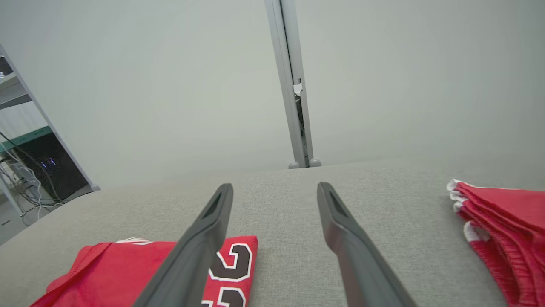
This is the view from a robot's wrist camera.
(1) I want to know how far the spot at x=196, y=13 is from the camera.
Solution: 0.579 m
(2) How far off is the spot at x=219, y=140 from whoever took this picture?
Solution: 0.759 m
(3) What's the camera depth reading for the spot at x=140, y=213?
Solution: 0.394 m
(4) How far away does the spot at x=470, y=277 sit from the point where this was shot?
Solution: 0.182 m
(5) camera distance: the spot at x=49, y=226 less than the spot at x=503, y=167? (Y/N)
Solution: N
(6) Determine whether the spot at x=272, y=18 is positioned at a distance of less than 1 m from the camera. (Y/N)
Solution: Y
